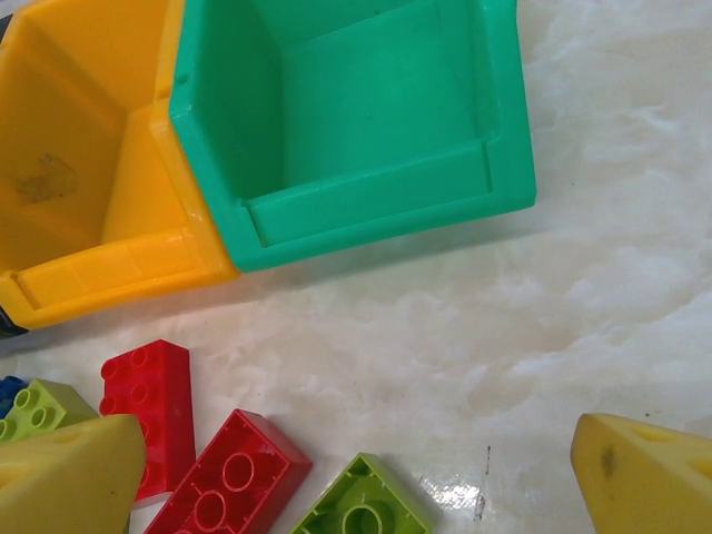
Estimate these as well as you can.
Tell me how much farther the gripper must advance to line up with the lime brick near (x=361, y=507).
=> 2.3 centimeters
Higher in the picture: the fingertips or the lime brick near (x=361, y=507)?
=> the fingertips
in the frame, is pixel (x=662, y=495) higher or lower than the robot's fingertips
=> lower
